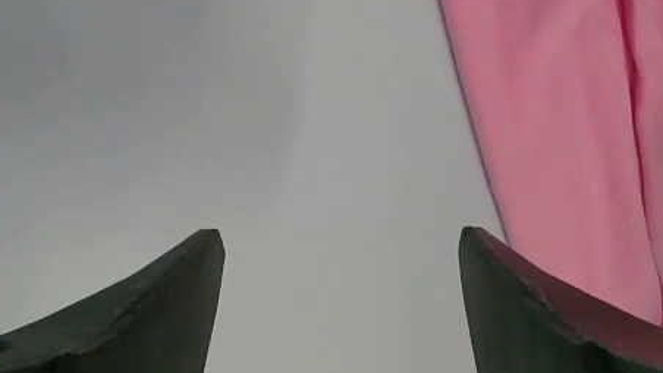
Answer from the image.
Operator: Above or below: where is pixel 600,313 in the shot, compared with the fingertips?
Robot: In the shot, pixel 600,313 is below the fingertips.
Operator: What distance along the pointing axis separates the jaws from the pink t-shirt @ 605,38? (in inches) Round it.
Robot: Moving straight along its axis, the tool tip reaches the level of the pink t-shirt @ 605,38 after 7 in.
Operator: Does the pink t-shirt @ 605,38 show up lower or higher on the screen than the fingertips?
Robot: In the frame, the pink t-shirt @ 605,38 appears higher than the fingertips.
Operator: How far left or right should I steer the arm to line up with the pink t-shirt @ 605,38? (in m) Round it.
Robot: To line the gripper up with the pink t-shirt @ 605,38, it needs to move 0.15 m right.
